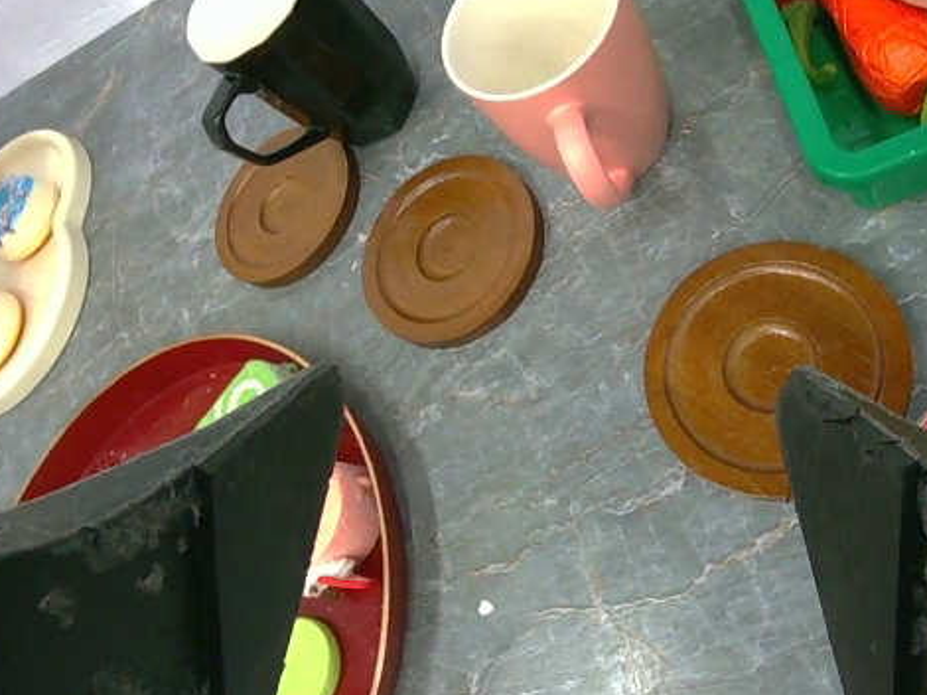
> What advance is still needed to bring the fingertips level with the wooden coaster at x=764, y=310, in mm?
122 mm.
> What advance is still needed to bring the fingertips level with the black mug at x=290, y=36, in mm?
266 mm.
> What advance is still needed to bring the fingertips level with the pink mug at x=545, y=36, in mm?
238 mm.
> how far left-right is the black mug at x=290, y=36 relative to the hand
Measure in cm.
Left: 13.3 cm.
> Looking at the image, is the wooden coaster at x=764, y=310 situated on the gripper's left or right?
Right.
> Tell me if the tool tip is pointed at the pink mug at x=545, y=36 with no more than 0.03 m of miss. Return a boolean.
False
